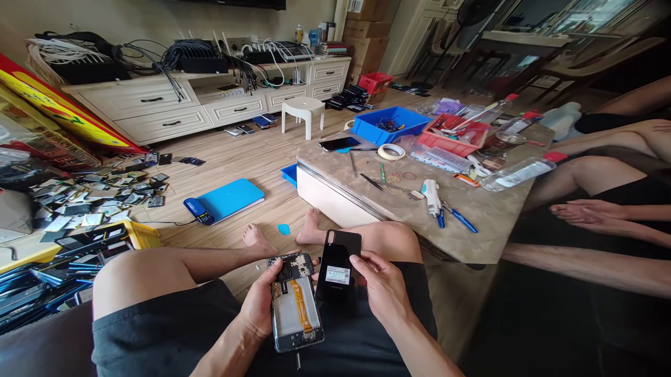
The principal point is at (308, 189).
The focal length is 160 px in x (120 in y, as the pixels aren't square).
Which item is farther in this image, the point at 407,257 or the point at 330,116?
the point at 330,116

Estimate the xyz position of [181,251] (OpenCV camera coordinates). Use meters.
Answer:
(-0.308, 0.201, 0.396)

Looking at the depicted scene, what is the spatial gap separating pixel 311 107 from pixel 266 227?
3.695ft

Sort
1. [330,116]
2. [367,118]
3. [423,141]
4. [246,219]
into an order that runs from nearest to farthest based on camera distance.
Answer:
[423,141] < [367,118] < [246,219] < [330,116]

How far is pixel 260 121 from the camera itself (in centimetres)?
142.1

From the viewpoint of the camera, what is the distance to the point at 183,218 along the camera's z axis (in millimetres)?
841

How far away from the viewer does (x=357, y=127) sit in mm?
695

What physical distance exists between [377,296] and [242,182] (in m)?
0.956

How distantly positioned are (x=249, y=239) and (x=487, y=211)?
866mm

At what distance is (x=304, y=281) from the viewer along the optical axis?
299 millimetres

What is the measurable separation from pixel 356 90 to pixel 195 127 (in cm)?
163.8

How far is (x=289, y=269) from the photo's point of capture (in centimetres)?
31.1

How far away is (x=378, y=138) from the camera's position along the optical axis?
65.0 centimetres

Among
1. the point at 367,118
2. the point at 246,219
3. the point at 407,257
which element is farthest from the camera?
the point at 246,219

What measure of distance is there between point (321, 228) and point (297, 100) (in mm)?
1209

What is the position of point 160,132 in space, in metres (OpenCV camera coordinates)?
(-1.001, -0.506, 1.102)

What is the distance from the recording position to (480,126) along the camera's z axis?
68.4 centimetres

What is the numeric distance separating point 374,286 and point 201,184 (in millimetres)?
1094

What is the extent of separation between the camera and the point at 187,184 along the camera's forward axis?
100.7cm

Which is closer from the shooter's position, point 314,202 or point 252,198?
point 314,202

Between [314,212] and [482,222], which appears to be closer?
[482,222]

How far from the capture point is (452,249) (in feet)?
1.307

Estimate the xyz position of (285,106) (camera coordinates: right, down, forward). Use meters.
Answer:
(-0.163, -0.786, 1.183)
